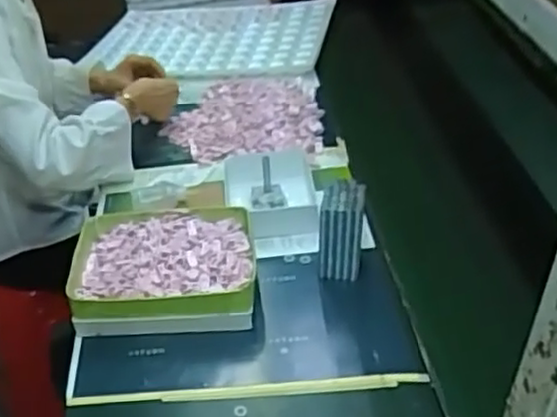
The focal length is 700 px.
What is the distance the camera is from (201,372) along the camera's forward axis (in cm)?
80.8

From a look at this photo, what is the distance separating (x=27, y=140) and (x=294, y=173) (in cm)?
41.0

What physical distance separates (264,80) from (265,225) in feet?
1.431

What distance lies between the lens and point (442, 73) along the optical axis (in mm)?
1558

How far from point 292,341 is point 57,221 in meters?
0.608

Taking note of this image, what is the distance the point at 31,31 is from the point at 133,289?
580 millimetres

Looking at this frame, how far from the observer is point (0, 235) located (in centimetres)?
122.9

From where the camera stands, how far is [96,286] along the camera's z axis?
87.9 centimetres

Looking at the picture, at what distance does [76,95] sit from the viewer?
138.7 centimetres

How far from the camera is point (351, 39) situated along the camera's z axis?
5.059 feet

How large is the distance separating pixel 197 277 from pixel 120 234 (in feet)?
0.484

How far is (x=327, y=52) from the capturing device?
156.4 cm

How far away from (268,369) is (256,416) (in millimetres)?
76

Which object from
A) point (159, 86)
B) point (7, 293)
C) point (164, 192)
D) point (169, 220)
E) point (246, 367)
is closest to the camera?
point (246, 367)

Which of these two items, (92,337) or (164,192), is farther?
(164,192)

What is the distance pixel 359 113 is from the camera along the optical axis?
1642mm

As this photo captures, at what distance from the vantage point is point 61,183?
102.9 cm

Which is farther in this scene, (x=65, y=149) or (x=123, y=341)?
(x=65, y=149)

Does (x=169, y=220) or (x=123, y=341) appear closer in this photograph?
(x=123, y=341)

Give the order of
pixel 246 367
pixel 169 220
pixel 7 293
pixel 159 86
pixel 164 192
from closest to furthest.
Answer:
pixel 246 367
pixel 169 220
pixel 164 192
pixel 159 86
pixel 7 293

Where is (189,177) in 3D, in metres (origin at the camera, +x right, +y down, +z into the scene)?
(-0.145, -0.050, 1.140)

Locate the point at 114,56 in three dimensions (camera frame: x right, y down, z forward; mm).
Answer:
(-366, -339, 1554)

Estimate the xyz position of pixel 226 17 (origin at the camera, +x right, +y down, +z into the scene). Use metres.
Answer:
(-0.123, -0.431, 1.634)
